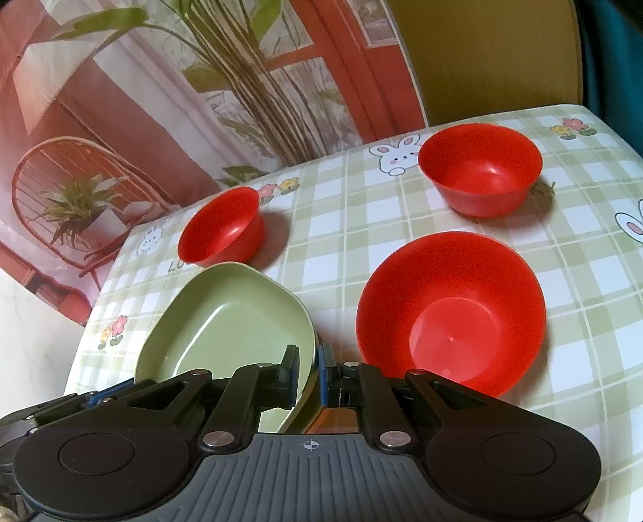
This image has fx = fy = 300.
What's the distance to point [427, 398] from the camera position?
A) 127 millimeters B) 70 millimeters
B
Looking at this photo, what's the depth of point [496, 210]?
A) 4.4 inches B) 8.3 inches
B
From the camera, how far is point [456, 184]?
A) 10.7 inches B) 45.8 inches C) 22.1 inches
A
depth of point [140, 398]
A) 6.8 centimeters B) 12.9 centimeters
A
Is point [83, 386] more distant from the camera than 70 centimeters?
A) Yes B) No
B
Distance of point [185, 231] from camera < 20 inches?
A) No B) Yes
B
